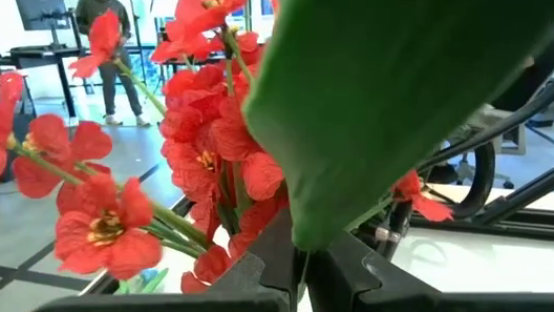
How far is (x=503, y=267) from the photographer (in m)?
0.471

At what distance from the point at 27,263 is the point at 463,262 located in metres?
2.028

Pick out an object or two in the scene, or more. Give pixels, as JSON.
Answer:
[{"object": "green leaf", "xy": [403, 79]}]

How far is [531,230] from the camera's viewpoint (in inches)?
20.91

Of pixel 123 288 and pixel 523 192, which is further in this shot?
pixel 523 192

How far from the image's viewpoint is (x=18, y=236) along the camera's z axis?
193.0 cm

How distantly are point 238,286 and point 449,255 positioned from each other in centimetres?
52.3

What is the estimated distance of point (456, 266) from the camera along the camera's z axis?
0.474 m

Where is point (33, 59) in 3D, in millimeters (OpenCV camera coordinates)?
(-2310, -914, 3153)

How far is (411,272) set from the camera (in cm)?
46.5

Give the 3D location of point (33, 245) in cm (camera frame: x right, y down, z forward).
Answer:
(-138.1, 50.5, 185.4)

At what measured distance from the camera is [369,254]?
0.073 meters

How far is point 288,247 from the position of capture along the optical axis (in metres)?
0.077

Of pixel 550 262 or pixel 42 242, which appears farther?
pixel 42 242

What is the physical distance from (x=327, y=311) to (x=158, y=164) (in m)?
3.141

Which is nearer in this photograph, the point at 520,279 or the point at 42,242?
the point at 520,279

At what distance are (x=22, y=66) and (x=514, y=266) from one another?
390.2 cm

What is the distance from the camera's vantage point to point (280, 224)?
0.092 m
